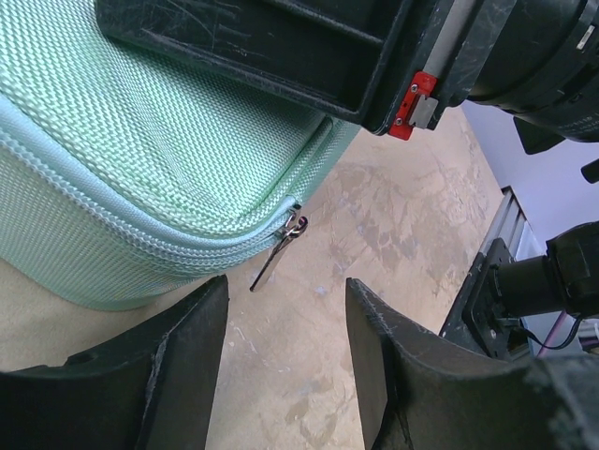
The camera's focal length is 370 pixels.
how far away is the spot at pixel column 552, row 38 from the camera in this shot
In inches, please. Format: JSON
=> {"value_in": 4.6}
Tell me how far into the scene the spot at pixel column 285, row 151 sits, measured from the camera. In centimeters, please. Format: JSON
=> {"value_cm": 12.7}
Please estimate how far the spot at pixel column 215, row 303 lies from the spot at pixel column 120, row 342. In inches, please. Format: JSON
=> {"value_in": 1.8}
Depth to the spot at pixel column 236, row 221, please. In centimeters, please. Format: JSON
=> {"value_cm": 9.6}
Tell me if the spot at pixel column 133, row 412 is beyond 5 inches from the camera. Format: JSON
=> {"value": false}
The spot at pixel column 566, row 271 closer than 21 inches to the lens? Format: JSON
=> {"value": true}
